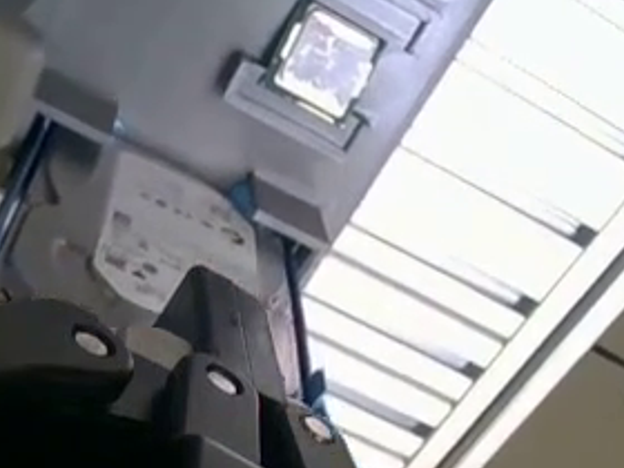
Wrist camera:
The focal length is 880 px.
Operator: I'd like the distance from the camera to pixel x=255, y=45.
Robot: Roughly 34.4 cm
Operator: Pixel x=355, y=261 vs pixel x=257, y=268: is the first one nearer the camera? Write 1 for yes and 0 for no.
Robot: 0
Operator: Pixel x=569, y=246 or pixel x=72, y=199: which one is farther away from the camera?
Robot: Pixel x=569, y=246
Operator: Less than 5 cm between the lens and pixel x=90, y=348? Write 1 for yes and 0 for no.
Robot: 0
